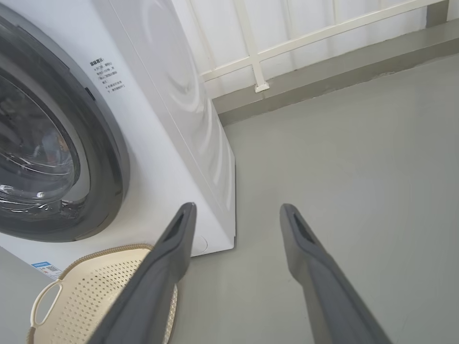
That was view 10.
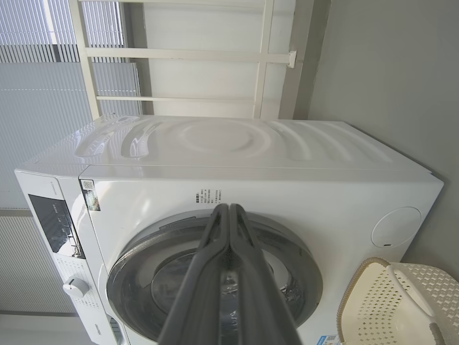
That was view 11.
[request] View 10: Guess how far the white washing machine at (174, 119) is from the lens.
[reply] 16.5 in.
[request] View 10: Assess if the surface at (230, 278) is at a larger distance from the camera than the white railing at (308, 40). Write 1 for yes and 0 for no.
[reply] 0
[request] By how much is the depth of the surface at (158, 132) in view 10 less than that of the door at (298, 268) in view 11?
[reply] 2.7 in.
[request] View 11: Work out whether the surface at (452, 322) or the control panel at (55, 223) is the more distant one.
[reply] The control panel at (55, 223).
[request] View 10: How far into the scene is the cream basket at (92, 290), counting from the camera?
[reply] 23.3 in.
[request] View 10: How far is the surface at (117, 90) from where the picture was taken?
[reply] 13.2 in.
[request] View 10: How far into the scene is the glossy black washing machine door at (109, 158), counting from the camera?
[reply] 14.3 in.
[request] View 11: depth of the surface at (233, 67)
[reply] 42.7 in.
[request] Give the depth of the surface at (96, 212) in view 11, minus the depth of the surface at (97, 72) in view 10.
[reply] 3.6 in.
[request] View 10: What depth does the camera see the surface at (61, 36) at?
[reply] 11.6 in.
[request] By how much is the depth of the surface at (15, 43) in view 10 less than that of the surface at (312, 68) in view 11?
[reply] 29.1 in.
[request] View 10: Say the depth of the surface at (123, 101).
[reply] 13.6 in.
